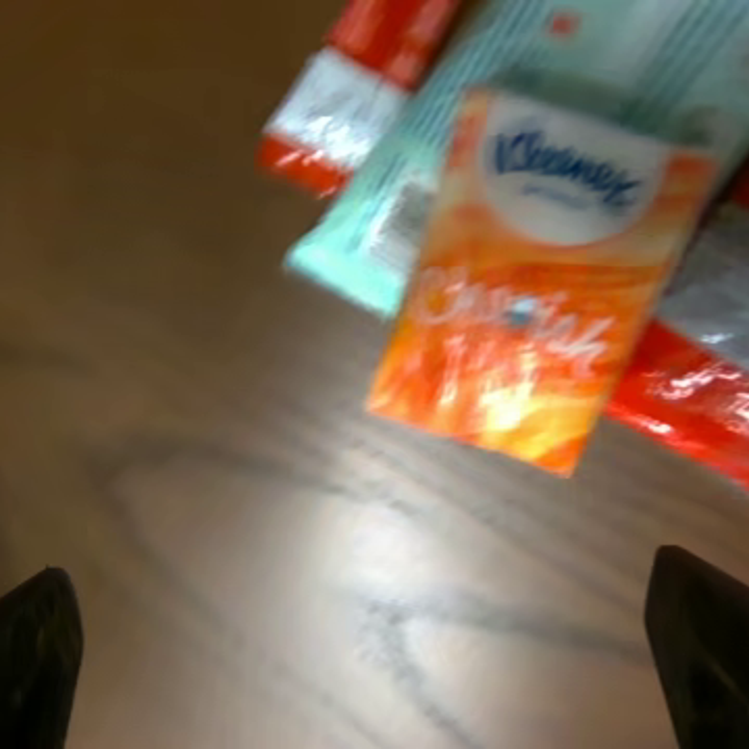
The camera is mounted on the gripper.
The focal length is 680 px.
If the orange packet seen at column 573, row 196 were pushed to the left in the image, would it end up nearer the photo's centre?
a) no
b) yes
=> b
Suppose someone rolled the orange packet seen at column 573, row 196 directly at the red snack pouch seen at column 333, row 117. Would it head toward the left or right of the photo?
a) right
b) left
=> b
